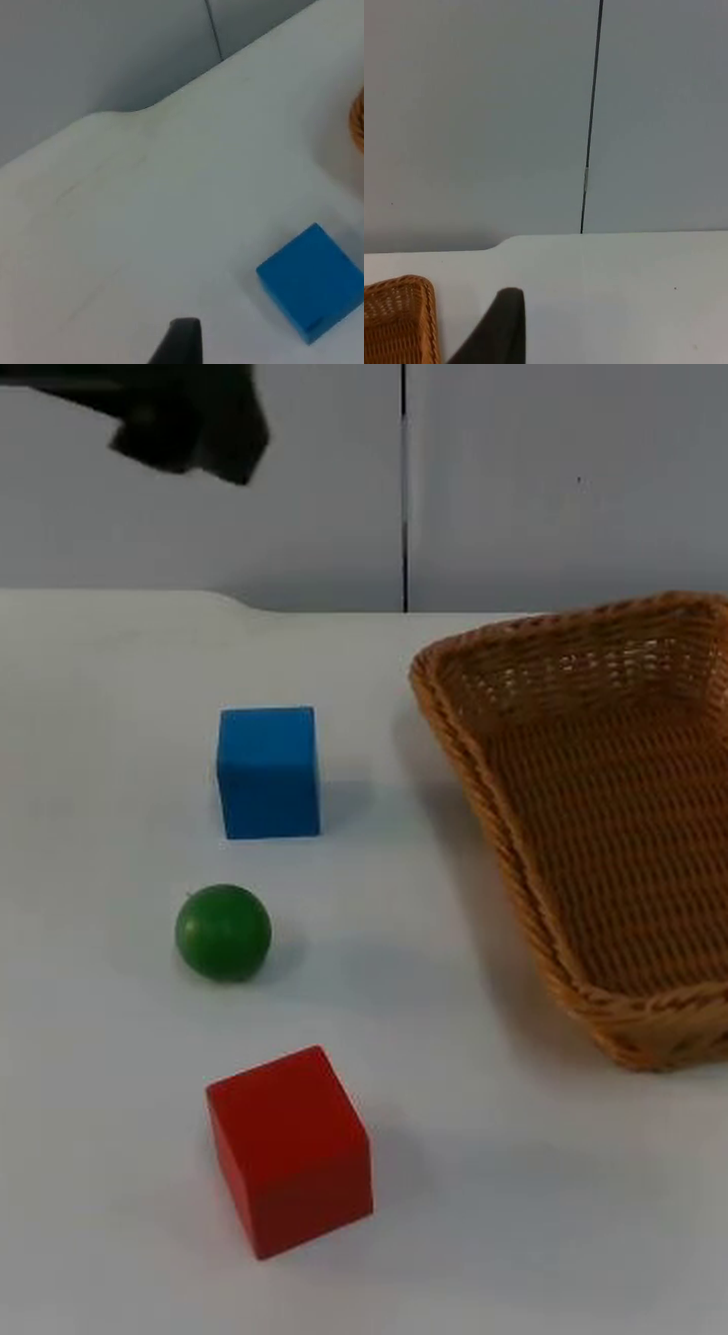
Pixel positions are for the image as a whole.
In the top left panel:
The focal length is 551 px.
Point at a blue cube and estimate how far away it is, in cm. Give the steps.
Position in the image: (313, 284)
Opposite edges: (279, 309), (347, 255)
Span in pixels = √((347 - 279)² + (309 - 255)²) = 87 px
Physical span ≈ 5.1 cm
Distance = focal length · physical span / span in pixels = 551 · 5.1 / 87 = 32.3 cm
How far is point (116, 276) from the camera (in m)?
0.403
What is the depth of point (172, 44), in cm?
47.3
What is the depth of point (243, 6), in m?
0.483
